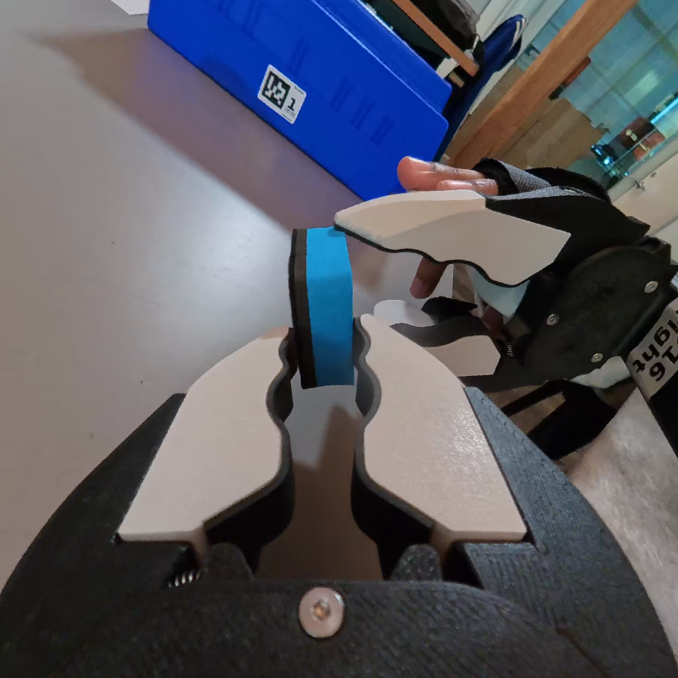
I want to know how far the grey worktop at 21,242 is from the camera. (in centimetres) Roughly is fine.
Roughly 17 cm.
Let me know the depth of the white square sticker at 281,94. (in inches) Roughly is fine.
Roughly 14 in.
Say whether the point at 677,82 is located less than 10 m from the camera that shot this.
Yes.
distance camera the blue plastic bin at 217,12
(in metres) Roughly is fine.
Roughly 0.32 m.
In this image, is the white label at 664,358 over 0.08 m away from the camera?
Yes.
